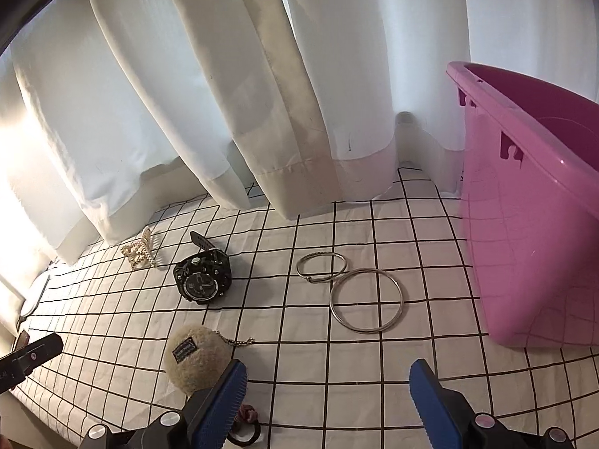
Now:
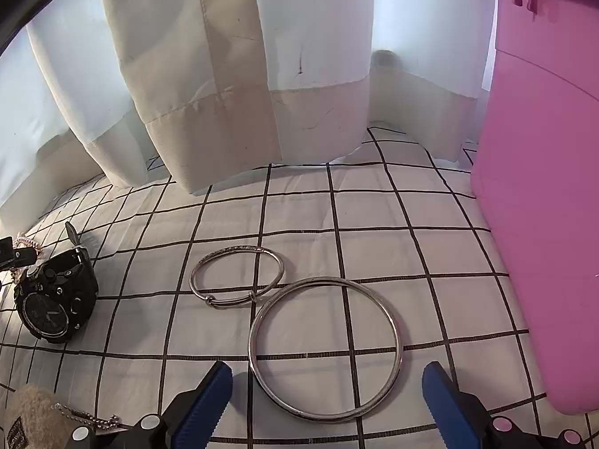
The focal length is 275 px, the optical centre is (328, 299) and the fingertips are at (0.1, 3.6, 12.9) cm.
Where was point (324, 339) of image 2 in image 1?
[366, 297]
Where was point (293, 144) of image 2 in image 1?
[349, 190]
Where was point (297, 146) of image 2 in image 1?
[351, 191]
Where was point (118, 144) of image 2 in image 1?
[229, 181]
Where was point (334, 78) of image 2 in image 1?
[370, 151]
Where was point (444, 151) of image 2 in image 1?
[446, 185]
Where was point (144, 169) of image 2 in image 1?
[246, 197]
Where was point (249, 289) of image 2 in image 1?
[329, 273]
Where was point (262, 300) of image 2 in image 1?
[335, 279]
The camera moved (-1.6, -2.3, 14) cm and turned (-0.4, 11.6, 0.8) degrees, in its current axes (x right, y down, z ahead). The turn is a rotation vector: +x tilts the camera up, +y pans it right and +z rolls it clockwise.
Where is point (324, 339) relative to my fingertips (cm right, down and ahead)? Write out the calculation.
In image 1: (366, 297)
Lens distortion: small
Without the rotation = (366, 297) rotated by (0.4, -11.6, -0.8) degrees = (310, 295)
Shift in y = 295 - 339 = -44 px
Pixels from centre = 295 - 299 = -4 px
Depth = (focal length × move down - pixels from centre × move ahead) / shift = (275 × (-2.3) - (-4) × 14) / (-44) = (-632.5 - (-56)) / (-44) = -576.5 / (-44) = 13.1 cm
Right of the camera = (x - centre x) × depth / focal length = (324 - 328) × 13.1 / 275 = -0.2 cm
Down from the camera = (y - centre y) × depth / focal length = (339 - 299) × 13.1 / 275 = 1.9 cm
Offset = (right, down, depth) - fingertips = (-0.2, 1.9, 13.1) - (0.1, 3.6, 12.9) = (-0.3, -1.7, 0.2) cm
Between the fingers? maybe
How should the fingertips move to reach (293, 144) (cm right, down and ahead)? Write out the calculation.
In image 1: (349, 190)
Lens distortion: too large to triangulate
Estimated depth ≈ 18.1 cm
Right of the camera ≈ -2.6 cm
Down from the camera ≈ -11.6 cm
Offset = (right, down, depth) - fingertips = (-2.6, -11.6, 18.1) - (0.1, 3.6, 12.9) = (-2.7, -15.2, 5.2) cm
Between the fingers? no
